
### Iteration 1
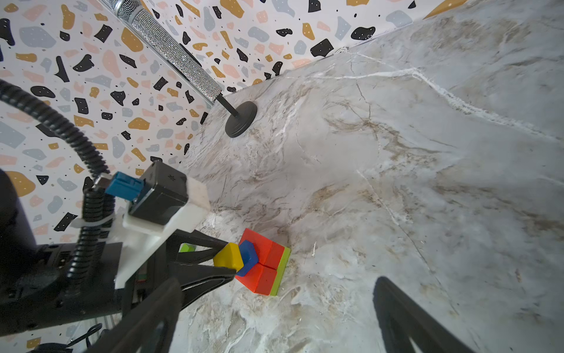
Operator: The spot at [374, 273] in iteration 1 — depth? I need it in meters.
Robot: 0.21

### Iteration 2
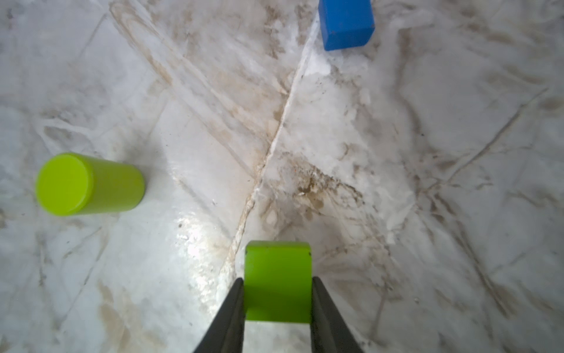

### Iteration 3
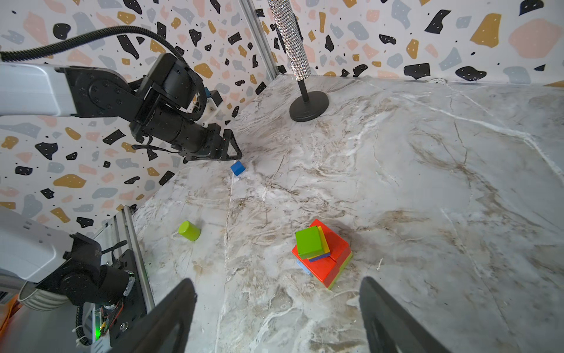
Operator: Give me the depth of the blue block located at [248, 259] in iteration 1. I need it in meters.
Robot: 0.24
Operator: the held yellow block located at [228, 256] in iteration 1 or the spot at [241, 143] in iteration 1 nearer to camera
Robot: held yellow block located at [228, 256] in iteration 1
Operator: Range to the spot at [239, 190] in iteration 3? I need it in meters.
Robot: 0.49
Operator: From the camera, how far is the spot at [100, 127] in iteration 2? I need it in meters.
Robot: 0.14
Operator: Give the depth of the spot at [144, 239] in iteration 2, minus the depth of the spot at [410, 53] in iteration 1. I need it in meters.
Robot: -0.19
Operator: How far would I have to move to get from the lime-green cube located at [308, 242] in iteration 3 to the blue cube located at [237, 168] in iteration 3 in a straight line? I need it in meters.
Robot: 0.32
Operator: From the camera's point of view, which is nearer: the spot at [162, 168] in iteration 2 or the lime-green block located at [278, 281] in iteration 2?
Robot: lime-green block located at [278, 281] in iteration 2
